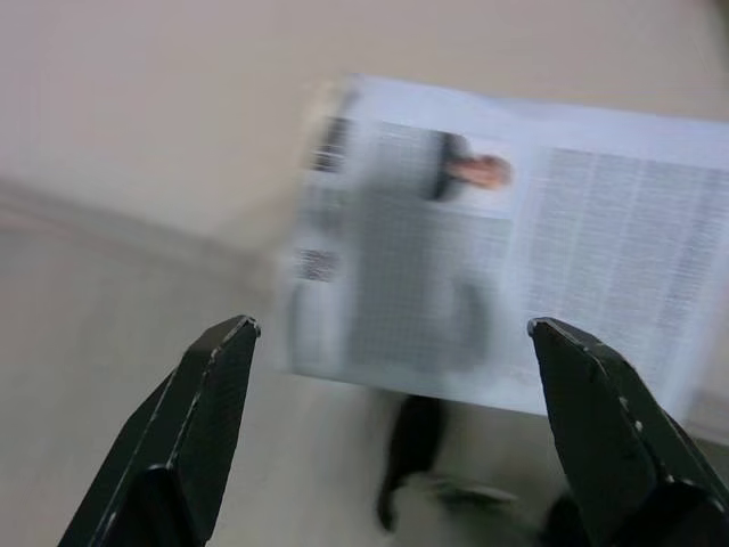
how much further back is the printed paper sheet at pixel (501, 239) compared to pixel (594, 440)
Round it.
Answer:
5 inches
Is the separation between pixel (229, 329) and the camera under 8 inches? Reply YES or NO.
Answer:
YES
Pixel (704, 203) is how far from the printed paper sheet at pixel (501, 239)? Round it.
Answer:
3 inches
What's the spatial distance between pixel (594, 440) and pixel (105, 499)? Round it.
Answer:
3 inches
